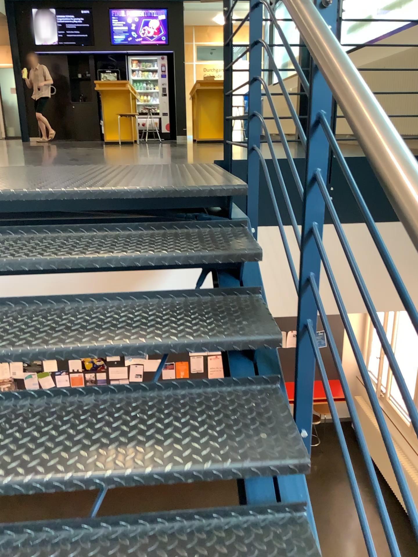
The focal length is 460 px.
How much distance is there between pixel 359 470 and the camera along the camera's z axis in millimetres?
949

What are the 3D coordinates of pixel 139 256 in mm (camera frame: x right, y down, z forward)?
(-227, -52, 1532)

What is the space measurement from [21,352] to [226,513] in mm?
671

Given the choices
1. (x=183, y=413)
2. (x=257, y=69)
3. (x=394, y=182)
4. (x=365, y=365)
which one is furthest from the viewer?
(x=257, y=69)

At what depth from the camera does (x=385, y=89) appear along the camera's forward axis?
288 cm

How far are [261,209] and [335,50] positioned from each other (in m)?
1.04

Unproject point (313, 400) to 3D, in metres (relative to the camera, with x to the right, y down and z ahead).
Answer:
(0.29, 0.35, 1.28)

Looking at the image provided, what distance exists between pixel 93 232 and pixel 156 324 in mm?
541

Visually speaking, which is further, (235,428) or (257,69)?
(257,69)

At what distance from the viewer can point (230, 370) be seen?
1.36 m

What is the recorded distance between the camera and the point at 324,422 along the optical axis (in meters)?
1.21

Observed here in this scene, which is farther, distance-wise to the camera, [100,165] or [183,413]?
[100,165]

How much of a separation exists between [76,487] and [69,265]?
2.33ft

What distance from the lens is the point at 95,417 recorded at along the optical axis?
1201 millimetres

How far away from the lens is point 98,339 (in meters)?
1.28

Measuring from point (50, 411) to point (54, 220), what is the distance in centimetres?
92

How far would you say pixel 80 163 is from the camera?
272 centimetres

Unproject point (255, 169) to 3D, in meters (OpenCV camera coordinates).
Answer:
(0.18, -0.40, 1.81)

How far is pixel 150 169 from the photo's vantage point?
7.61 feet

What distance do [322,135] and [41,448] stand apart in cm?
100

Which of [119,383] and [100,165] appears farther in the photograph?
[100,165]

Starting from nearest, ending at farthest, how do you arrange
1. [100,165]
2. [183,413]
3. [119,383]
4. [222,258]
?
[183,413], [119,383], [222,258], [100,165]

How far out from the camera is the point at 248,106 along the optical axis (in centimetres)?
192
